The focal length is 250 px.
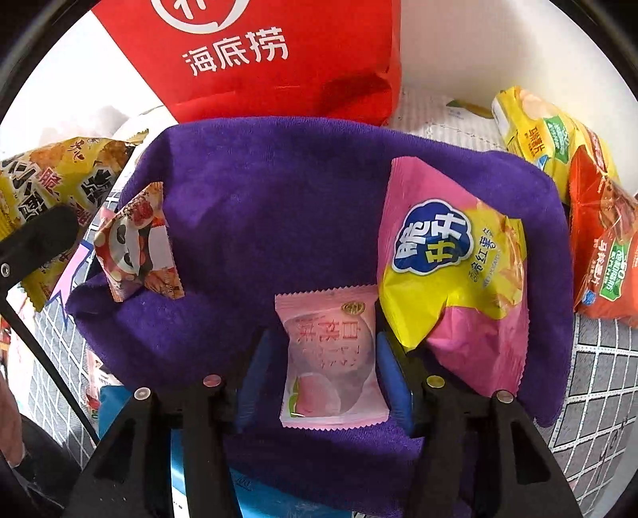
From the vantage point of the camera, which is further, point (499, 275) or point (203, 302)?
point (203, 302)

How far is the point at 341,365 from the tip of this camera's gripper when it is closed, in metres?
0.021

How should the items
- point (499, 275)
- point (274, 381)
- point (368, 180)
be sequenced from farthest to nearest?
point (368, 180)
point (274, 381)
point (499, 275)

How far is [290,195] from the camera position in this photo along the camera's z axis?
0.521 feet

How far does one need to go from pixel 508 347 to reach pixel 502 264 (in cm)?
4.2

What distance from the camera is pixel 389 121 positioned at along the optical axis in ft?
0.601

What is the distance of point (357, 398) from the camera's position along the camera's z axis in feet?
0.352

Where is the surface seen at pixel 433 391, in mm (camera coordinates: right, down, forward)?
(37, 40, 69)

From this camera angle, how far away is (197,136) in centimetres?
16.8

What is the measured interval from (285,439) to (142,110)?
1.734 feet

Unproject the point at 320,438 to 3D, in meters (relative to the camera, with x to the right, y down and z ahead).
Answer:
(-0.002, 0.091, 0.112)

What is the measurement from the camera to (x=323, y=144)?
0.145 metres

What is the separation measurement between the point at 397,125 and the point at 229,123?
0.461ft

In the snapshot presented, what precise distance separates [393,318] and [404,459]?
85 millimetres

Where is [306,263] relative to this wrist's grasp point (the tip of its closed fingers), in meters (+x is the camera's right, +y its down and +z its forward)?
(-0.011, -0.041, 0.016)

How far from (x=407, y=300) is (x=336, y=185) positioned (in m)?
0.090

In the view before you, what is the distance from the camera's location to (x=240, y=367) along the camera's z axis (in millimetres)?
81

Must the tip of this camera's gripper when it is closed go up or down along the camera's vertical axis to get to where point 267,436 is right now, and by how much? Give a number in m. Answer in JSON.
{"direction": "down", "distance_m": 0.057}

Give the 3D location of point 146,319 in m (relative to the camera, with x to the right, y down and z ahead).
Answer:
(-0.137, 0.037, 0.151)

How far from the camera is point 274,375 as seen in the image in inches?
4.90

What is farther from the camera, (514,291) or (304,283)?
(304,283)

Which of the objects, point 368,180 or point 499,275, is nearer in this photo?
point 499,275

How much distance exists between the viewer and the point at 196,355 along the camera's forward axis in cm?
13.7

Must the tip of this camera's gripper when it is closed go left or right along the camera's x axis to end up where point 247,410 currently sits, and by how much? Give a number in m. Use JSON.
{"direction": "left", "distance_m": 0.026}

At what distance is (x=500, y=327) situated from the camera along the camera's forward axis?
0.081 metres

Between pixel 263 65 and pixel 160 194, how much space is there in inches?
4.52

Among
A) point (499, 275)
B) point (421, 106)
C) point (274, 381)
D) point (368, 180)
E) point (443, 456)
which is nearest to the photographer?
point (443, 456)
